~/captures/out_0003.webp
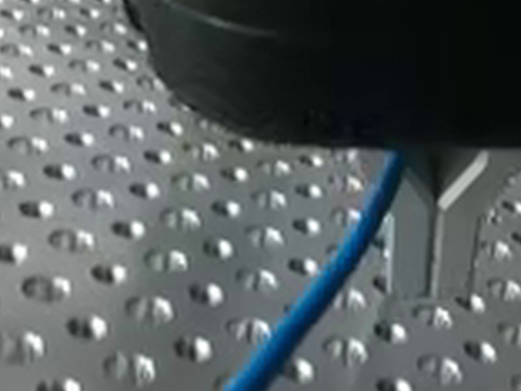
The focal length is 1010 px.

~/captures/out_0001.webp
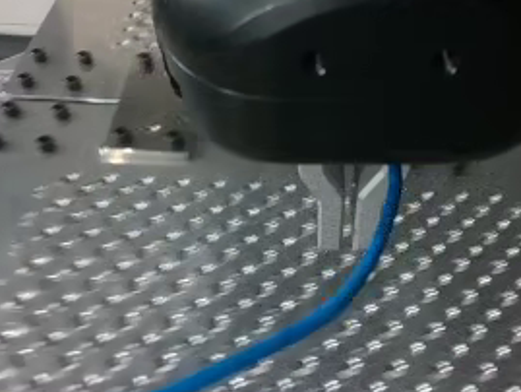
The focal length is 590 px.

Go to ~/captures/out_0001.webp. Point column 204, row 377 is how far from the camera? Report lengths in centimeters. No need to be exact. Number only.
25
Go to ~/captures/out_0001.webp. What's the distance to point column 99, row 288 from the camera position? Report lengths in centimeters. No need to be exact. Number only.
28
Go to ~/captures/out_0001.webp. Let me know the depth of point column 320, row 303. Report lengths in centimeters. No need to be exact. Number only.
28
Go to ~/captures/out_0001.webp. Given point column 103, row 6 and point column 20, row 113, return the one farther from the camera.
point column 103, row 6
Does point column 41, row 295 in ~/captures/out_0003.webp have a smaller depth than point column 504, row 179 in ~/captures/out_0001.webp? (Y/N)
Y
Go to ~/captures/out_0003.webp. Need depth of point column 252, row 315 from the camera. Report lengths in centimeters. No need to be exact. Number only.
21
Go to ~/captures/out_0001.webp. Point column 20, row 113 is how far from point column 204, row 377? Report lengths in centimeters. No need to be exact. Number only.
22
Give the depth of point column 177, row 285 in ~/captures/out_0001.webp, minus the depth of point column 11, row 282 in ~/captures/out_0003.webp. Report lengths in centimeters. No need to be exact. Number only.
8
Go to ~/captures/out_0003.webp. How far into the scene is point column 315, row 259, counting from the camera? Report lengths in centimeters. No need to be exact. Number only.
23
